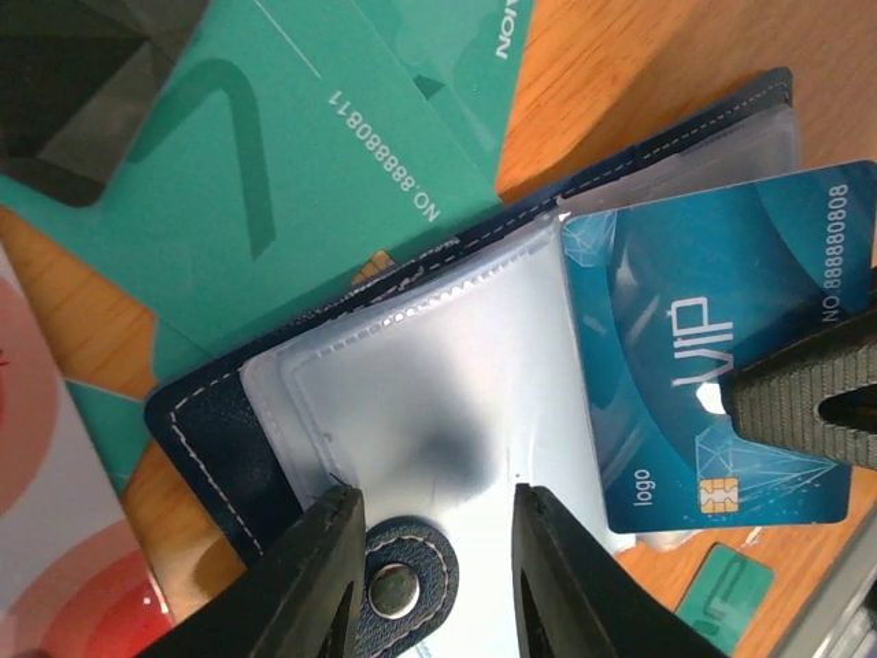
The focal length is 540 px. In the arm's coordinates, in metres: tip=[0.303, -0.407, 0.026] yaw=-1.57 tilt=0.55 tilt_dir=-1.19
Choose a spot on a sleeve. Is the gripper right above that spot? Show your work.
Sleeve: pixel (439, 398)
Where the gripper would land: (425, 501)
Error right in the picture: about 0.005 m
Error up in the picture: about 0.018 m
Picture right, in the arm's axes = (cos(yaw), sin(yaw)) = (cos(-1.57), sin(-1.57)) = (0.001, -1.000)
Picture up, in the arm's axes = (-sin(yaw), cos(yaw)) = (1.000, 0.001)
Move = error right * picture right + error up * picture up = 0.005 * (0.001, -1.000) + 0.018 * (1.000, 0.001) = (0.018, -0.005) m
New position = tip + move = (0.303, -0.407) + (0.018, -0.005) = (0.321, -0.412) m
Length of the move = sqrt(0.018^2 + (-0.005)^2) = 0.019 m
Lined up (within 0.02 m)? 0.019 < 0.02, so yes
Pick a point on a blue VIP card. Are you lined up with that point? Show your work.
Blue VIP card: pixel (713, 384)
Where the gripper would land: (425, 501)
Error right in the picture: about 0.061 m
Error up in the picture: about 0.016 m
Picture right, in the arm's axes = (cos(yaw), sin(yaw)) = (cos(-1.57), sin(-1.57)) = (0.001, -1.000)
Picture up, in the arm's axes = (-sin(yaw), cos(yaw)) = (1.000, 0.001)
Move = error right * picture right + error up * picture up = 0.061 * (0.001, -1.000) + 0.016 * (1.000, 0.001) = (0.016, -0.061) m
New position = tip + move = (0.303, -0.407) + (0.016, -0.061) = (0.319, -0.468) m
Length of the move = sqrt(0.016^2 + (-0.061)^2) = 0.063 m
Lined up (within 0.02 m)? 0.063 >= 0.02, so no
